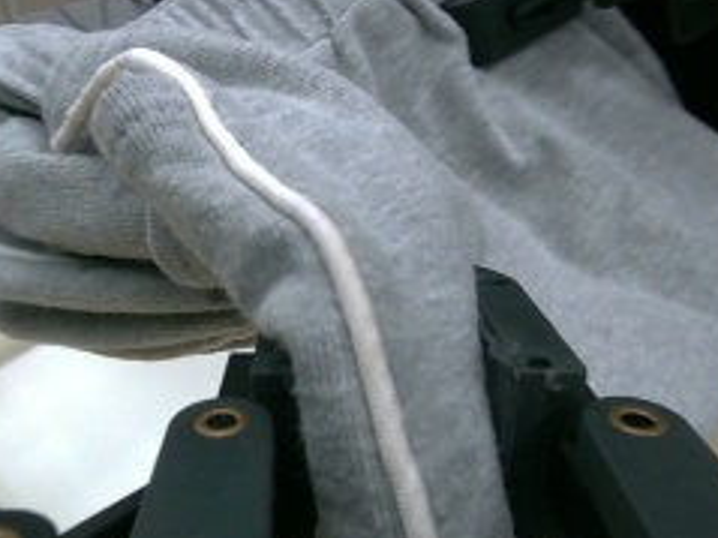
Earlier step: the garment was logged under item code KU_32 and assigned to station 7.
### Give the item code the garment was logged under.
The garment was logged under item code KU_32.

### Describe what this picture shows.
A black robotic gripper has a fold of grey knit fabric with white piping between its jaws, with more of the bunched fabric behind and a bright white surface at the lower left.

### please estimate depth for the spot at pixel (509, 455)
In m, please.
It's 0.081 m away.

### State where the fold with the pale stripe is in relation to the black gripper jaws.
It is between the two black gripper jaws.

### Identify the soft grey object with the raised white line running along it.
It is a piece of grey fabric, likely a garment, with white piping.

